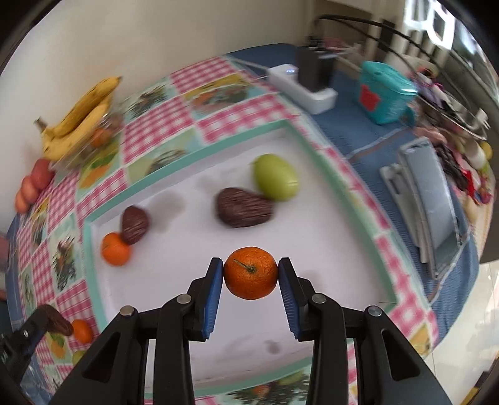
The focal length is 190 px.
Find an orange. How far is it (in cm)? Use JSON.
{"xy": [250, 269], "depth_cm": 10.3}
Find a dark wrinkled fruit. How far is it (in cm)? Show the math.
Location: (239, 207)
Edge pixels: (216, 207), (273, 207)
Size in pixels = 273 - 216 = 57 px
True size ≈ 5.0 cm
Distance = focal length * true size / size in pixels = 190 * 5.0 / 57 = 16.7 cm
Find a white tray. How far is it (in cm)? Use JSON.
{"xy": [252, 342], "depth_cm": 14.6}
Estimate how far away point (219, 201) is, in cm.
16.5
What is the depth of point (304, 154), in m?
0.196
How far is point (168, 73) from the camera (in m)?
0.321
